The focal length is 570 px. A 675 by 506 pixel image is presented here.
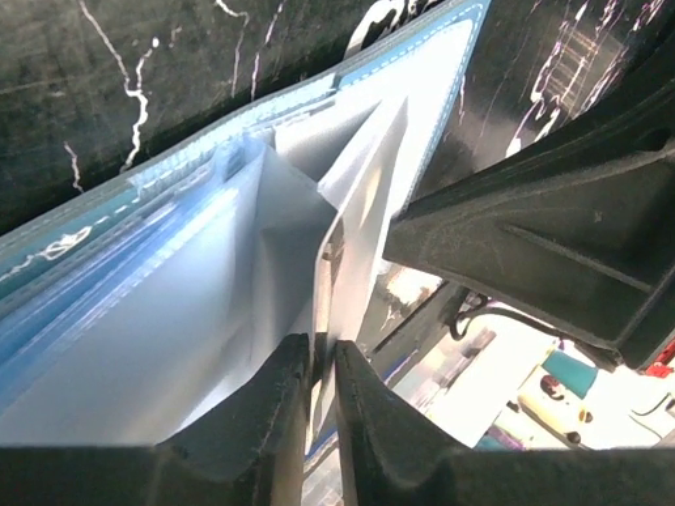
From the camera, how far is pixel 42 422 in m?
0.088

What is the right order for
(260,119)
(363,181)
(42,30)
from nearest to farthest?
(42,30)
(260,119)
(363,181)

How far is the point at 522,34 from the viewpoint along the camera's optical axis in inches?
7.39

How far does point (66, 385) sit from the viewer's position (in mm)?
89

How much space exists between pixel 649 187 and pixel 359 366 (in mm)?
104

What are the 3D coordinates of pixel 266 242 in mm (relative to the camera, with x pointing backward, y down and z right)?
(-116, -2, -15)

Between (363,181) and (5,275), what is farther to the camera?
(363,181)

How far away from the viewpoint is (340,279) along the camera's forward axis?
138 millimetres

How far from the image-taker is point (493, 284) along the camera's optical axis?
7.22 inches

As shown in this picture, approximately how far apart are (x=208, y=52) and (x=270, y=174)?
0.026 metres

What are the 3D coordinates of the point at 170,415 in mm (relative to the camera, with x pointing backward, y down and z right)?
(-125, 37, -38)

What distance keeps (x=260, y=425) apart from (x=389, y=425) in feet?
0.064

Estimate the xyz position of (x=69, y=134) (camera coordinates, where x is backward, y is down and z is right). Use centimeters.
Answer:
(-7.3, -1.5, -3.5)

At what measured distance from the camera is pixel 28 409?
84 millimetres

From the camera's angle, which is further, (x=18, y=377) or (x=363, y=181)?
(x=363, y=181)

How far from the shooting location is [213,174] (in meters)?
0.094

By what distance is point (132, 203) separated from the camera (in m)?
0.083

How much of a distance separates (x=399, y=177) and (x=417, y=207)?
25 millimetres

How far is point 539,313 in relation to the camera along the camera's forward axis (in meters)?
0.181

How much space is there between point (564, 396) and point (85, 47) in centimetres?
334.3

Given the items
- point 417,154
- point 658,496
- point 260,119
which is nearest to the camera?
point 658,496

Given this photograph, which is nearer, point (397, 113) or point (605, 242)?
point (397, 113)

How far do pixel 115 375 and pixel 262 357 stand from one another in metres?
0.050
